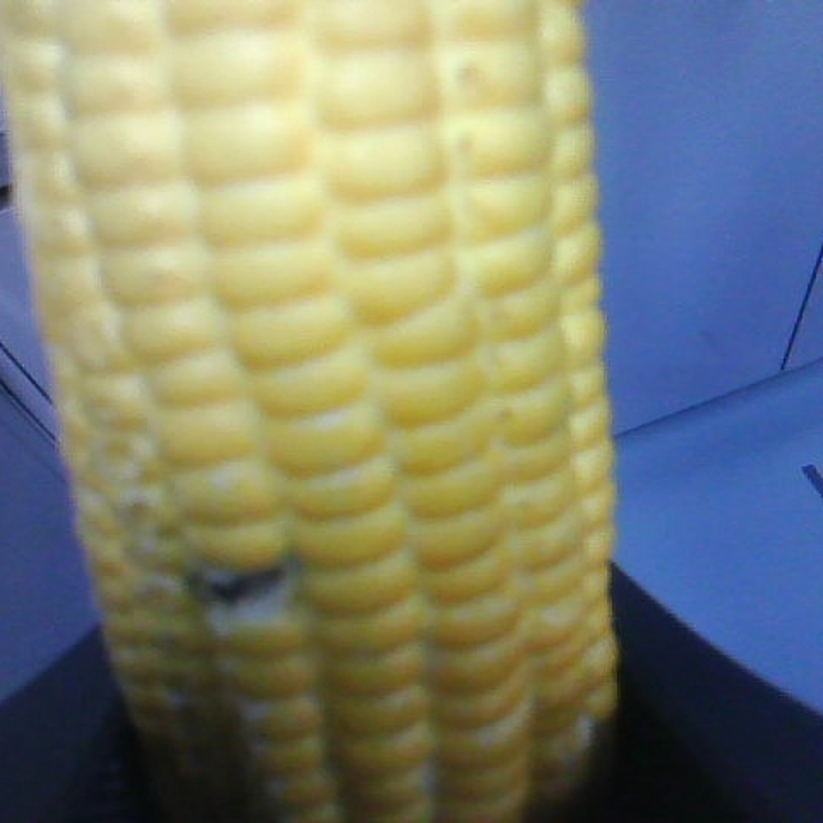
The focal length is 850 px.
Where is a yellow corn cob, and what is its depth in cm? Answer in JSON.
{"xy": [309, 218], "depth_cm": 6.2}
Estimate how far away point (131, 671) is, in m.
0.080
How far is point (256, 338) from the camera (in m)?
0.065
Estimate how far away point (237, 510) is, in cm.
6.9
